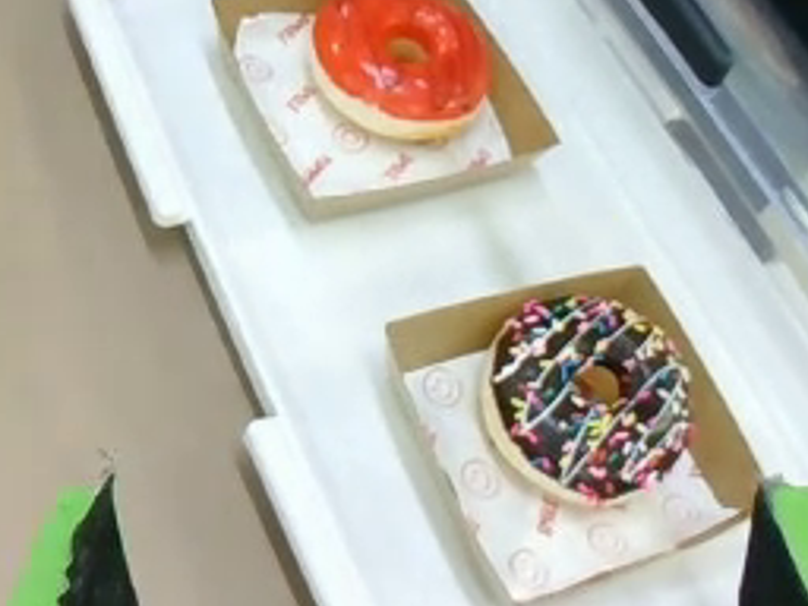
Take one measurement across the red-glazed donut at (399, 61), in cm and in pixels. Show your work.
Actual size ≈ 9.1 cm
Edge pixels: (314, 61), (490, 61)
Size in pixels = 490 − 314 = 176 px
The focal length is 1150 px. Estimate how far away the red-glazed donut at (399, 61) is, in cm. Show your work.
Distance from the camera = focal length × actual size ÷ size in pixels = 1150 × 9.1 ÷ 176 = 59.5 cm
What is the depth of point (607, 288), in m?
0.521
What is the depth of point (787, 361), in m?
0.560
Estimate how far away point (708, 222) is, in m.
0.598
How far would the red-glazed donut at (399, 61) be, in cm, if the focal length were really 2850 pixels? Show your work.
Distance from the camera = focal length × actual size ÷ size in pixels = 2850 × 9.1 ÷ 176 = 147.4 cm
